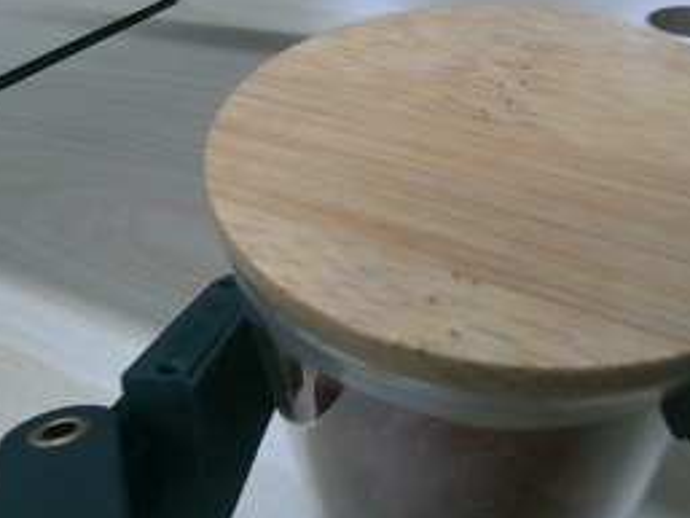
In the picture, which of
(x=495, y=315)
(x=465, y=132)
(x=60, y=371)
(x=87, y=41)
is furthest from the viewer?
(x=87, y=41)

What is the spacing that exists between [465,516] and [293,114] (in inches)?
2.28

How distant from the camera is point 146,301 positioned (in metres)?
0.271

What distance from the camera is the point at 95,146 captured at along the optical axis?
15.50 inches

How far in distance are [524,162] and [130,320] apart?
226mm

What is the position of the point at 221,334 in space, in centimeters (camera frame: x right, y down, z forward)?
(-1.7, 1.0, 8.3)

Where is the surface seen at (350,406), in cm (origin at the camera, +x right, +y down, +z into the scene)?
(0.1, 1.7, 6.7)

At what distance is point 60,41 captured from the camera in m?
0.555

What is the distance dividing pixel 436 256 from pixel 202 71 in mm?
445

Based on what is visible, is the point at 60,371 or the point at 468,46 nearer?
the point at 468,46

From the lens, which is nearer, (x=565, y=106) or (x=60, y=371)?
(x=565, y=106)

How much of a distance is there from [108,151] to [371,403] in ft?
1.195

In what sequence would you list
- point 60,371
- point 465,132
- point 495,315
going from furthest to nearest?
1. point 60,371
2. point 465,132
3. point 495,315

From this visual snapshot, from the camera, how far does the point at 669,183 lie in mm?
66

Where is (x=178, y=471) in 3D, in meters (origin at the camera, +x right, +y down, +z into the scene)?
(-0.021, 0.027, 0.076)

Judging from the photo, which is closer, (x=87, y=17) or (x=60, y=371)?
(x=60, y=371)

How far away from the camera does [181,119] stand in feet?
1.335

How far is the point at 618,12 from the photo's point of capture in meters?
0.456

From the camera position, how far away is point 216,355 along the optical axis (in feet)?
0.258

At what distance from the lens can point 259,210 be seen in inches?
2.67

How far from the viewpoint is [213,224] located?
31.1 cm

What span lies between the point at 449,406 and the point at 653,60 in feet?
0.220

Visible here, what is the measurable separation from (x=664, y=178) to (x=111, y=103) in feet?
1.433
